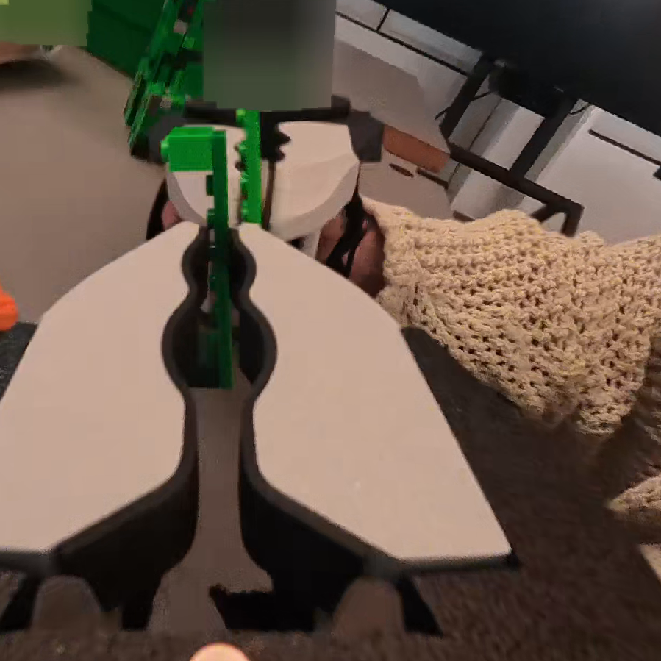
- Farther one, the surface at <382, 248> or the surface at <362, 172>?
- the surface at <362, 172>
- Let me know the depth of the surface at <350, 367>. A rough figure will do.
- 9 cm
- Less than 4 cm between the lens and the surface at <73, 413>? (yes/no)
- no
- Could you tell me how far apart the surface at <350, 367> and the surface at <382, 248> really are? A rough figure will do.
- 27 cm
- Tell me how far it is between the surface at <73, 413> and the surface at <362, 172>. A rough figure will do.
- 64 cm
